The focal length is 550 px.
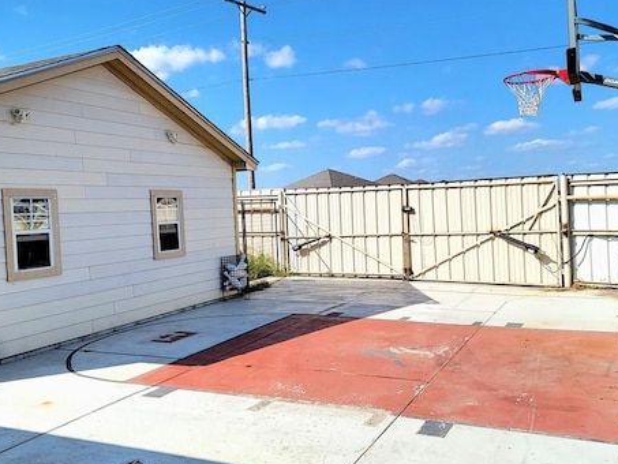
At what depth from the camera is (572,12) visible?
17.7 feet

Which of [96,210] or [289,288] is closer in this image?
[96,210]

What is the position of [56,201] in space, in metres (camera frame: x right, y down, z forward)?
(-3.60, -0.44, 7.86)

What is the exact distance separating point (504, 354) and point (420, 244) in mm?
6732

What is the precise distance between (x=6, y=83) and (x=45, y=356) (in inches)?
141

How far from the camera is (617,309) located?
9.28 meters

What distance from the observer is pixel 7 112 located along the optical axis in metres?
7.20

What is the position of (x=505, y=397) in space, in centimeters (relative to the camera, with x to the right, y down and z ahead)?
(185, 156, 522)

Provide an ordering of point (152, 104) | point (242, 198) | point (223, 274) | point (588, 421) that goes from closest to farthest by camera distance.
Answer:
point (588, 421) → point (152, 104) → point (223, 274) → point (242, 198)

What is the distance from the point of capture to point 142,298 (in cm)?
952

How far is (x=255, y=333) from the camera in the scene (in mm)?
8419

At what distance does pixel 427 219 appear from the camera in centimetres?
1317

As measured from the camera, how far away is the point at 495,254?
1239cm

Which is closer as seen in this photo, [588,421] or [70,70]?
[588,421]

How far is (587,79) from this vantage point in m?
5.29

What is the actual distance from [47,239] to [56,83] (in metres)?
2.24

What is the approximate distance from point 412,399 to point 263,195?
36.0ft

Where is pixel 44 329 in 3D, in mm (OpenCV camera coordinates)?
(-3682, 1356, 7700)

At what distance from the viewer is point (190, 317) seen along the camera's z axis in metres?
9.96

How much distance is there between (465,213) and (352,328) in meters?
5.37

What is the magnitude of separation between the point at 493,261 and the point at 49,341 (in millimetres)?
9110

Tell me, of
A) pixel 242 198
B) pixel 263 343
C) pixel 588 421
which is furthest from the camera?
pixel 242 198

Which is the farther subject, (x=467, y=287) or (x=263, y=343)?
(x=467, y=287)
